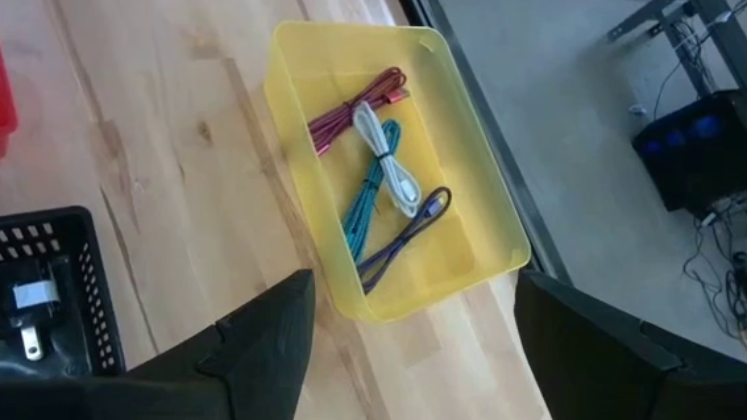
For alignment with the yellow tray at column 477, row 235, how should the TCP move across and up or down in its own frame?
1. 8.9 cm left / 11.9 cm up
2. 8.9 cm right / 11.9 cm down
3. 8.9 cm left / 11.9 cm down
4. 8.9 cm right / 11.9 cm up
2. 8.9 cm right / 11.9 cm down
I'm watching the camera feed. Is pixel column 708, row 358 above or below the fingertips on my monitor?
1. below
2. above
1. below
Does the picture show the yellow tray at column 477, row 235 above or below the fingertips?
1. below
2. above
2. above
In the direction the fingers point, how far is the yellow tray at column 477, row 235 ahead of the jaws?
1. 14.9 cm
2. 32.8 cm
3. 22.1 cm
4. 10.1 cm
2. 32.8 cm
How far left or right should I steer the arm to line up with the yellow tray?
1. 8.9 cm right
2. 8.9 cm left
1. 8.9 cm right
